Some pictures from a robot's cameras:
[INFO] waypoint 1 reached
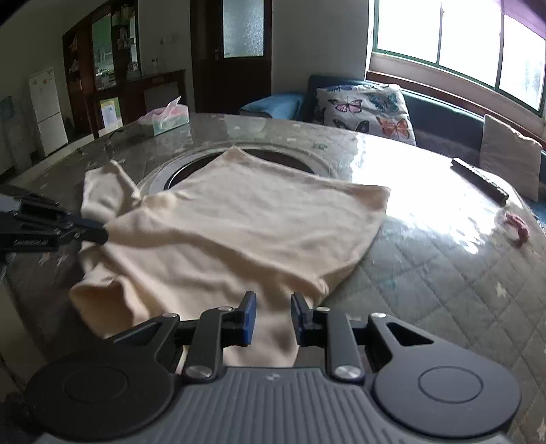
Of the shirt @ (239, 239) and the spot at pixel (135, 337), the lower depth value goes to the spot at pixel (135, 337).
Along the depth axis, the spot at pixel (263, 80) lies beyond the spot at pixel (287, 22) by 51.2 centimetres.
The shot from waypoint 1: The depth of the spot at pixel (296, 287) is 20.2 centimetres.
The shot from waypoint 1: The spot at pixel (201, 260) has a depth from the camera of 24.0 centimetres.
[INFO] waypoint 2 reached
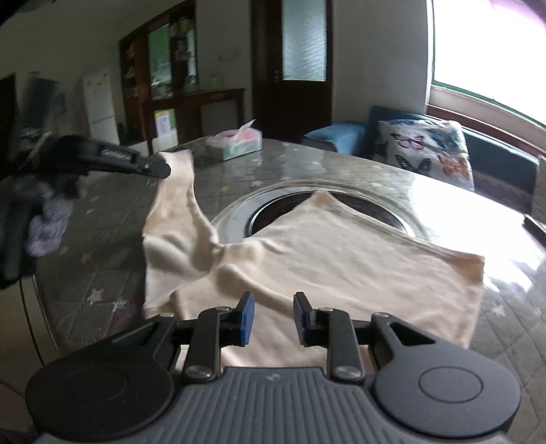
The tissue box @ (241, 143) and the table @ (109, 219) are 35.4 centimetres apart.
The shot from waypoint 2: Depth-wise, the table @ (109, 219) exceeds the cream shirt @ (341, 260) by 9.1 centimetres.
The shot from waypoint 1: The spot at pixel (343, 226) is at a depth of 28.2 centimetres.
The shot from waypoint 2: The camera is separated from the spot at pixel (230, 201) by 41.8 centimetres.
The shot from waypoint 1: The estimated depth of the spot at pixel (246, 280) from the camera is 21.9 centimetres.
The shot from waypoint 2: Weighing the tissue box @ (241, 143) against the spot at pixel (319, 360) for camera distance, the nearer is the spot at pixel (319, 360).
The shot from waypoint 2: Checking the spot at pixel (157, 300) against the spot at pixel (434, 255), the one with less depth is the spot at pixel (157, 300).
